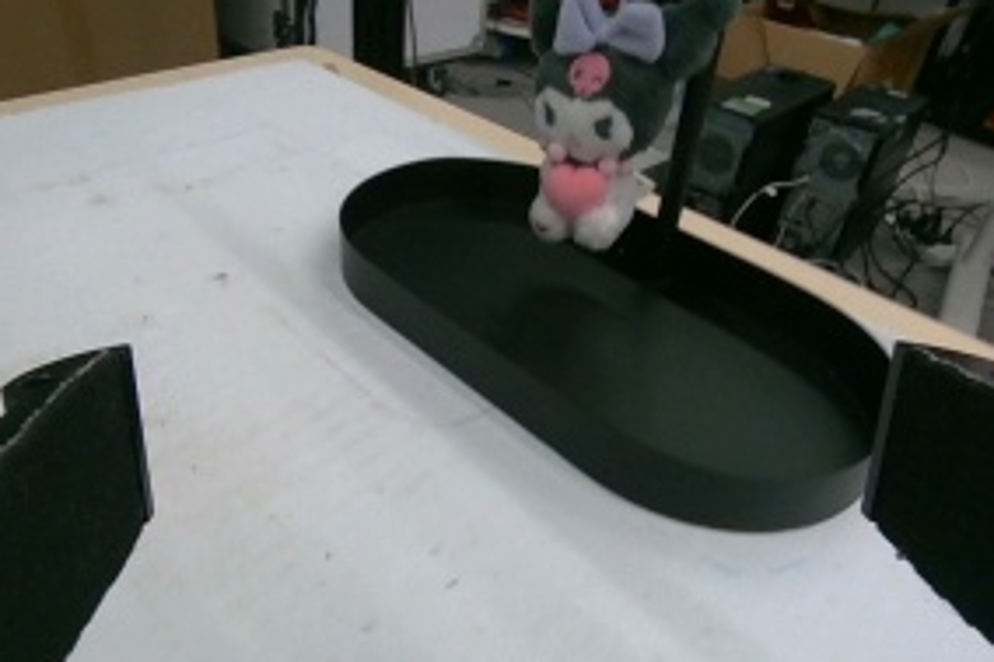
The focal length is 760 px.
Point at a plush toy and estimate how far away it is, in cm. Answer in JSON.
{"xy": [617, 61], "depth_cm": 33.2}
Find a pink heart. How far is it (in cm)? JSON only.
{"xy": [575, 183], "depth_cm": 36.9}
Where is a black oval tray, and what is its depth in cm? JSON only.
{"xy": [694, 380], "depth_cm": 35.2}
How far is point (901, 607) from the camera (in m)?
0.258
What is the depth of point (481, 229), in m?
0.458
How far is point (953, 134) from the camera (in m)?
2.441
